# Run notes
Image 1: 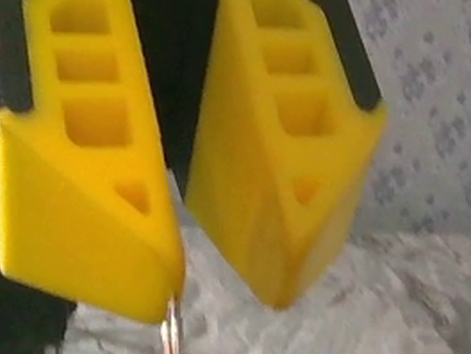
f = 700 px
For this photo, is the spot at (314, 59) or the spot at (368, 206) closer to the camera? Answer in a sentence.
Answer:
For the spot at (314, 59) versus the spot at (368, 206), closer to the camera is the spot at (314, 59).
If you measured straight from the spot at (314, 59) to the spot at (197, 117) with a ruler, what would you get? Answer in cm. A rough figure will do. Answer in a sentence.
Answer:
The vector from the spot at (314, 59) to the spot at (197, 117) has a length of 4 centimeters.
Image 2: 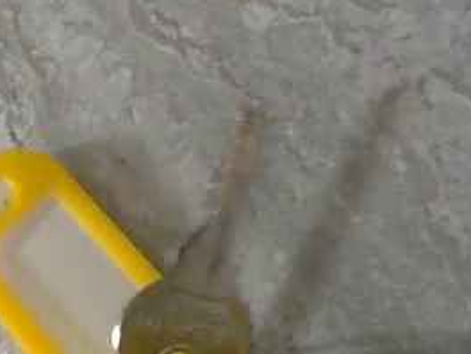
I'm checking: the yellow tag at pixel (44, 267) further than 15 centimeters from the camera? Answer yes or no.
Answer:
No.
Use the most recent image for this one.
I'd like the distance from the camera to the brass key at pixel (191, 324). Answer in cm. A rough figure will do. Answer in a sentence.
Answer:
The brass key at pixel (191, 324) has a depth from the camera of 10 centimeters.
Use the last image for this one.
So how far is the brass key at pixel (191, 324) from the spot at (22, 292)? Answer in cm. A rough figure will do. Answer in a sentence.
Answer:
Between the brass key at pixel (191, 324) and the spot at (22, 292), the distance is 3 centimeters.
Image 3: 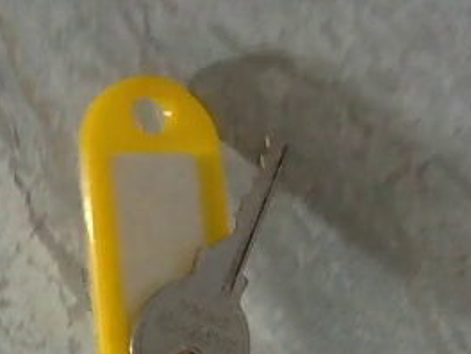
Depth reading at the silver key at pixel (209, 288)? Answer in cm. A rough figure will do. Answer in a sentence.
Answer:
The silver key at pixel (209, 288) appears at a camera distance of 10 centimeters.
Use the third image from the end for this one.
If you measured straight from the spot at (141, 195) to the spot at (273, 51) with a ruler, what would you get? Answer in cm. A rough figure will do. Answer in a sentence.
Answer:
Between the spot at (141, 195) and the spot at (273, 51), the distance is 4 centimeters.
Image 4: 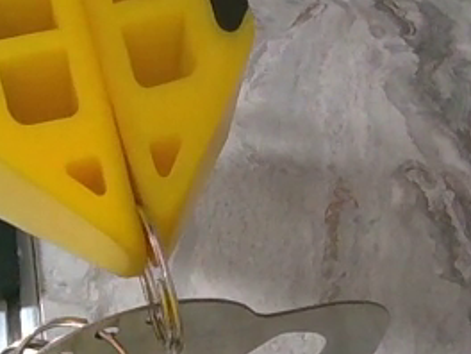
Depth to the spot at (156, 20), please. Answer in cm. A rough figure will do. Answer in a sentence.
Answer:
Measured from the camera, the spot at (156, 20) is 10 centimeters away.
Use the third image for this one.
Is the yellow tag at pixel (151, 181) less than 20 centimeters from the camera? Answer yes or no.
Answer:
Yes.
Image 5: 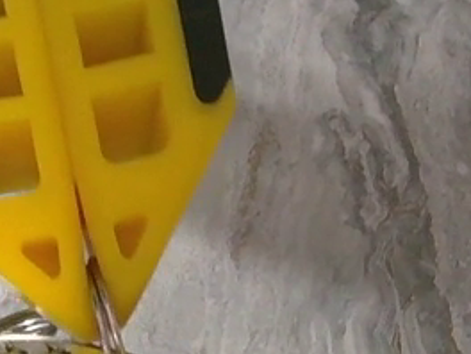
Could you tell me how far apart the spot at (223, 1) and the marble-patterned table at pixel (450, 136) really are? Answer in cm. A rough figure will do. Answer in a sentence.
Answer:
The marble-patterned table at pixel (450, 136) lies at a distance from the spot at (223, 1) of about 21 centimeters.
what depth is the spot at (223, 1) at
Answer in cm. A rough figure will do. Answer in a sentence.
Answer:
From the look of it, the spot at (223, 1) is 59 centimeters from the camera.
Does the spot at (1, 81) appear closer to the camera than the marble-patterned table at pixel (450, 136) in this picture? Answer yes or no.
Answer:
Yes.
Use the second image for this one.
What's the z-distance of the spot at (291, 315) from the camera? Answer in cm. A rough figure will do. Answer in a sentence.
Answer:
In camera coordinates, the spot at (291, 315) has a depth of 10 centimeters.
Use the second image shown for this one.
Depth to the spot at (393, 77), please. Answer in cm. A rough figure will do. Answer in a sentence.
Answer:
In camera coordinates, the spot at (393, 77) has a depth of 10 centimeters.
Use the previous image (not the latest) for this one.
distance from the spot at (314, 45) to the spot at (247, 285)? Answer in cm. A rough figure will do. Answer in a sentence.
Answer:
The direct distance between the spot at (314, 45) and the spot at (247, 285) works out to 25 centimeters.
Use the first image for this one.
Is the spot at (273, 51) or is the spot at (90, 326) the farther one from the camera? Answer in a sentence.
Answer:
Between the spot at (90, 326) and the spot at (273, 51), the one that lies farther from the camera is the spot at (90, 326).
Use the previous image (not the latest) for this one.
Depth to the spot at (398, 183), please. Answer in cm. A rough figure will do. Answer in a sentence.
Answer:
The camera depth at the spot at (398, 183) is 51 centimeters.
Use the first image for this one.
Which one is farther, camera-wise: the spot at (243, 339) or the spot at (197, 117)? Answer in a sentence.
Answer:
Given the spot at (243, 339) and the spot at (197, 117), the farther one from the lens is the spot at (243, 339).
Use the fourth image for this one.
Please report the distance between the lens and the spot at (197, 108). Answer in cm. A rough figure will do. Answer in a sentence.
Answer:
The depth of the spot at (197, 108) is 10 centimeters.
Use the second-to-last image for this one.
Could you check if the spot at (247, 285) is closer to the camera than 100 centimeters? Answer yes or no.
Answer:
Yes.
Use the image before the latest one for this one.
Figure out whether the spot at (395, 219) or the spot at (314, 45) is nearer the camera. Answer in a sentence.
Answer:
Checking the spot at (314, 45) against the spot at (395, 219), the one with less depth is the spot at (395, 219).
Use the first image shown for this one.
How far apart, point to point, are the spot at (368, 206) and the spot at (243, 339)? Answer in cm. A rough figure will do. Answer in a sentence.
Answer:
A straight line from the spot at (368, 206) to the spot at (243, 339) would be 30 centimeters long.
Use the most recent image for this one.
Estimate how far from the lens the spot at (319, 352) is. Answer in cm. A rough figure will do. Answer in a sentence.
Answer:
The spot at (319, 352) sits 44 centimeters from the camera.
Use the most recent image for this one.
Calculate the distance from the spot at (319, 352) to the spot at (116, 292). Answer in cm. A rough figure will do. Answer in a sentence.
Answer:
Going straight from the spot at (319, 352) to the spot at (116, 292) covers 36 centimeters.
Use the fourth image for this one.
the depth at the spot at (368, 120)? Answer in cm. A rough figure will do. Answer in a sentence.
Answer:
The estimated depth of the spot at (368, 120) from the camera is 55 centimeters.
